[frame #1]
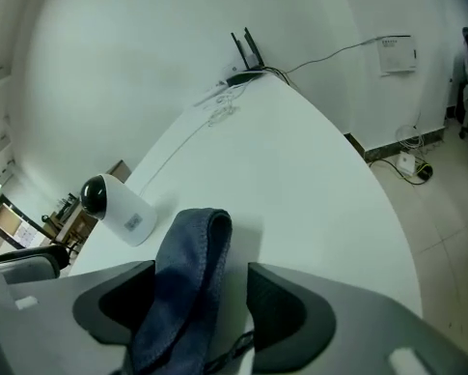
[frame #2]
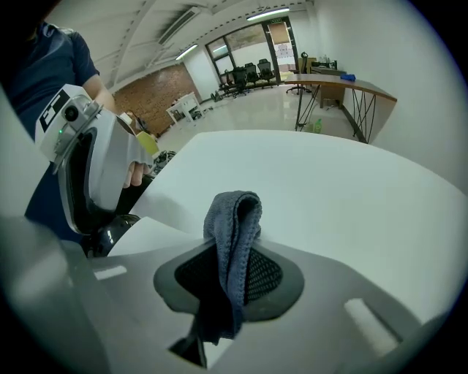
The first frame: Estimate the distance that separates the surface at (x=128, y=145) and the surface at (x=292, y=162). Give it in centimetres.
146.7 centimetres
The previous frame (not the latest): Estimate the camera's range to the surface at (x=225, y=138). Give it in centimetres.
28.0 centimetres
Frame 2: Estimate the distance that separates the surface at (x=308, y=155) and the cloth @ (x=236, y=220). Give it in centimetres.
16.2 centimetres
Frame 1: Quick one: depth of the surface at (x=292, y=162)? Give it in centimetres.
15.7 centimetres
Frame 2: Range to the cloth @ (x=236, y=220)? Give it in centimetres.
8.6 centimetres
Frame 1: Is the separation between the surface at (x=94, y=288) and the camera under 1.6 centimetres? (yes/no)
no
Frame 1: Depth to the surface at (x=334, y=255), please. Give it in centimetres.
8.2 centimetres
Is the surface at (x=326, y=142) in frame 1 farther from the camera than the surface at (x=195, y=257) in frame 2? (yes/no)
yes
